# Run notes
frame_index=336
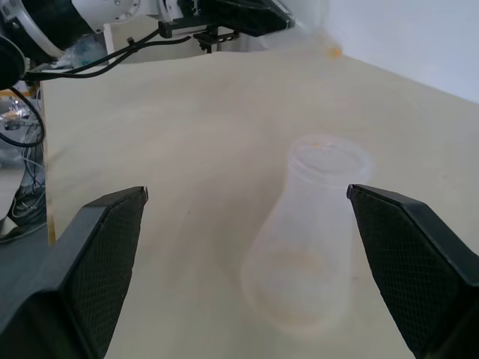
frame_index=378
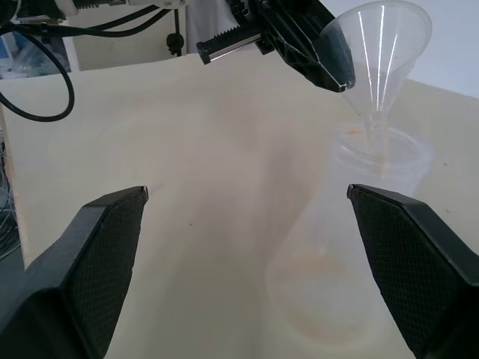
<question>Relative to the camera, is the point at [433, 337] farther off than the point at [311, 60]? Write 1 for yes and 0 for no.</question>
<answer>0</answer>
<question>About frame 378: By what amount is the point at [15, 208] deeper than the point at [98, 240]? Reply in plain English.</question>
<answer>Around 189 mm, I think.</answer>
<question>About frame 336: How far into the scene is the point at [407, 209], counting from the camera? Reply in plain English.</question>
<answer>Depth: 72 mm.</answer>
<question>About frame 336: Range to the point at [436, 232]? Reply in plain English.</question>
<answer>65 mm.</answer>
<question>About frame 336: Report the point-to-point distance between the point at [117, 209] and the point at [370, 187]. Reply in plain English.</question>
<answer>76 mm or so.</answer>
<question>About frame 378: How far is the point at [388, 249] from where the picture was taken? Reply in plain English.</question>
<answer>Depth: 77 mm.</answer>
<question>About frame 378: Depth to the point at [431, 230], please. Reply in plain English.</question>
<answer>The camera is 65 mm from the point at [431, 230].</answer>
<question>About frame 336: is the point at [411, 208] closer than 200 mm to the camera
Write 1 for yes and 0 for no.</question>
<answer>1</answer>
